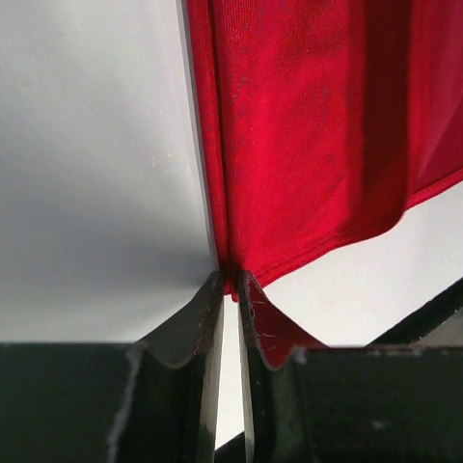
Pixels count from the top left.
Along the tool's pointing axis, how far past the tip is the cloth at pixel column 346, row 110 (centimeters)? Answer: 5.3 cm
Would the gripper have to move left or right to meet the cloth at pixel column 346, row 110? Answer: Right
